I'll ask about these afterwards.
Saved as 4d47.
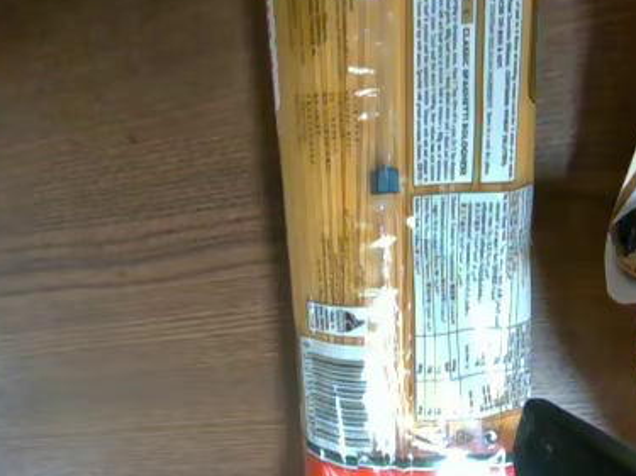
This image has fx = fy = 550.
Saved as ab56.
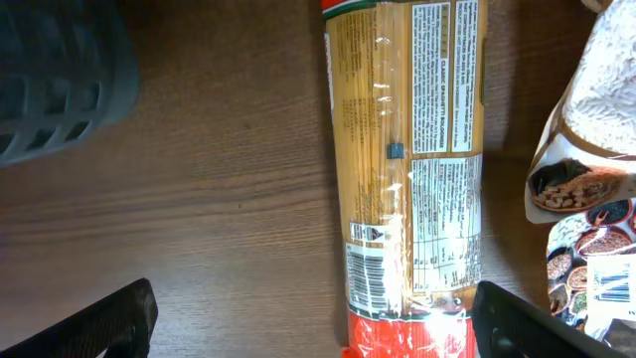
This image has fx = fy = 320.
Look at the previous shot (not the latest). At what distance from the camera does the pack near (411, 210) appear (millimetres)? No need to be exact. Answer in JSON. {"answer_mm": 182}
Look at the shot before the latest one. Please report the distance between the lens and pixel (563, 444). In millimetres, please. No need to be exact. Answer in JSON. {"answer_mm": 87}
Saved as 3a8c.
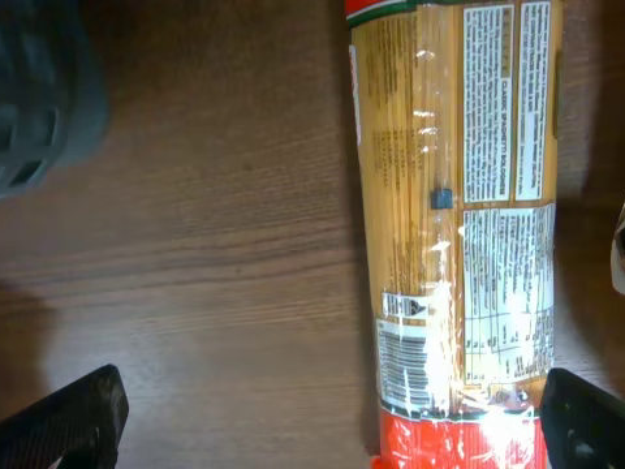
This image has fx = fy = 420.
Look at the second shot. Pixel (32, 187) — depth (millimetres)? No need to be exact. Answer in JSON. {"answer_mm": 279}
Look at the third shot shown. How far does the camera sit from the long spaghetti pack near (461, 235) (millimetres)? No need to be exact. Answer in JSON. {"answer_mm": 175}
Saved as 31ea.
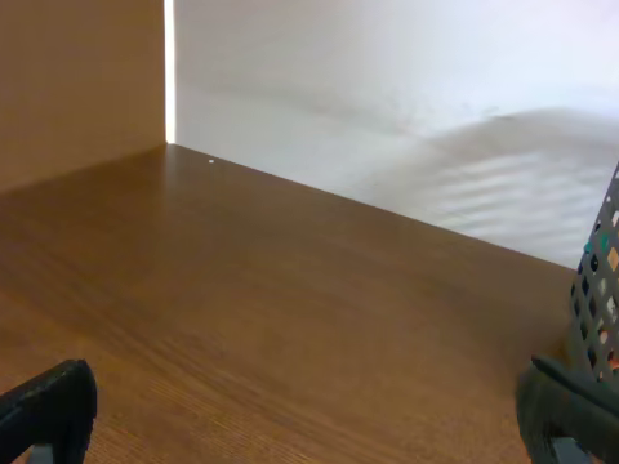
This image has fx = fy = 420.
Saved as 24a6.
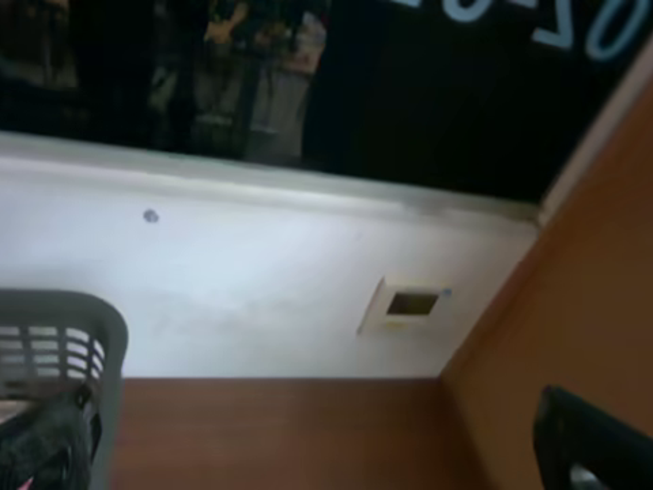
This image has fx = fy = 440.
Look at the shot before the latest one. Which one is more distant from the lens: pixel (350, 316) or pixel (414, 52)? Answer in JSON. {"answer": "pixel (414, 52)"}
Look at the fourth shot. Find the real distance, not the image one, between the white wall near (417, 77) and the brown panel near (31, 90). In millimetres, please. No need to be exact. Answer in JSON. {"answer_mm": 491}
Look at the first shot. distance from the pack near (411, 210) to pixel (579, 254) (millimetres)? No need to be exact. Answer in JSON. {"answer_mm": 75}
